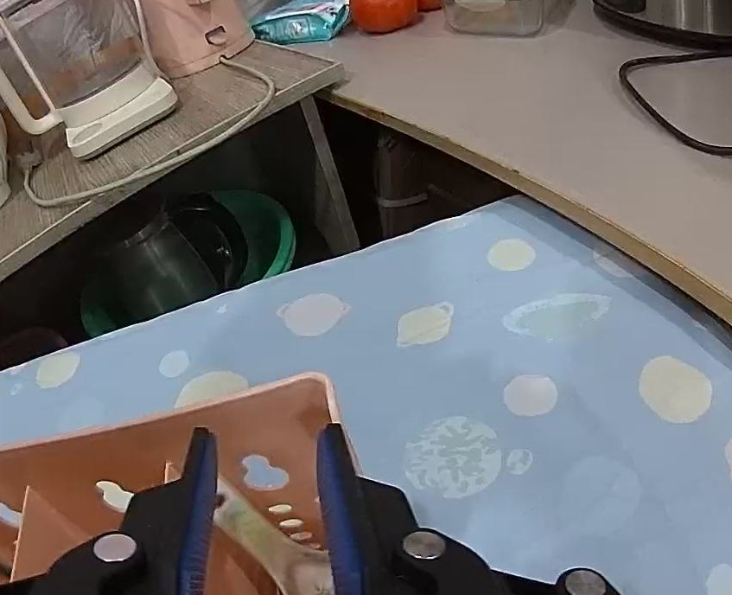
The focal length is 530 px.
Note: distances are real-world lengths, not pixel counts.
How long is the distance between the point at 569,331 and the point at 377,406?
0.13m

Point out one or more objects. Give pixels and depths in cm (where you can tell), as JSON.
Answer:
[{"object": "holder", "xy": [90, 494], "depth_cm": 17.3}, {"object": "ceramic spoon", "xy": [297, 563]}]

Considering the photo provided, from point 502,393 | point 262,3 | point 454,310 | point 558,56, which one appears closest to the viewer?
point 502,393

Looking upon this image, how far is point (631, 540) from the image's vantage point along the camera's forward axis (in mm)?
221

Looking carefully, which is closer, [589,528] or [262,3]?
[589,528]

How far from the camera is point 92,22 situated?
505 mm

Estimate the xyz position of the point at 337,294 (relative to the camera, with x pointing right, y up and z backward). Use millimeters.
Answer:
(-21, 2, -394)

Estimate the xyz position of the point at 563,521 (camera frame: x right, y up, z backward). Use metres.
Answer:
(0.102, -0.108, -0.238)

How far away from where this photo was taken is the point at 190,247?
705 millimetres

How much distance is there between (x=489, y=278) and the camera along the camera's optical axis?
0.37 metres

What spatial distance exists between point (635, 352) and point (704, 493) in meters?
0.10

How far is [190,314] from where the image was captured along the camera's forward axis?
0.41 m

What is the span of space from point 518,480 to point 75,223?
451mm

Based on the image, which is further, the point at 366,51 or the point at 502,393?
the point at 366,51

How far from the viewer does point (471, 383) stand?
310 mm

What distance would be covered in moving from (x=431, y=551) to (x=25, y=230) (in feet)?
1.78

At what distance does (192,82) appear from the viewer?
0.63m

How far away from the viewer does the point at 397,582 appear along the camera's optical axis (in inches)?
2.81
